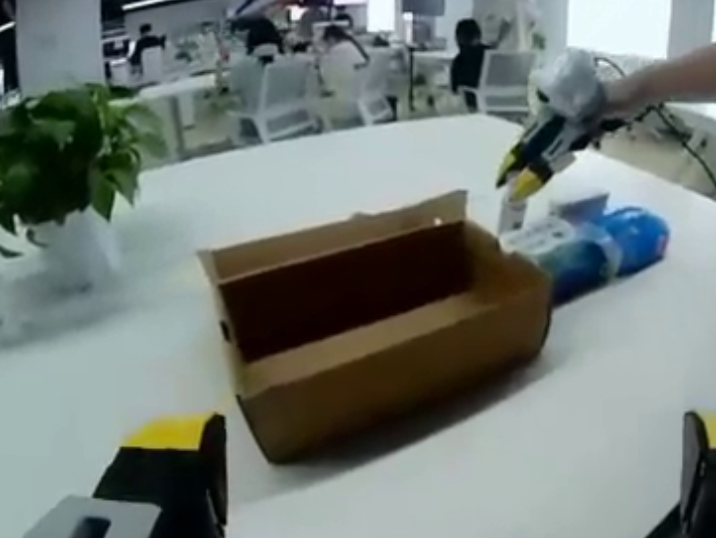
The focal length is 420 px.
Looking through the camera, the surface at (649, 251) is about 49 cm away.
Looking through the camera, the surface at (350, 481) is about 31 cm away.
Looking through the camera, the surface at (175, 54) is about 518 cm away.
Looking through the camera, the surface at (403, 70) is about 386 cm away.
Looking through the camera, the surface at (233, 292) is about 40 cm away.
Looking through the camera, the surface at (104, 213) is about 46 cm away.
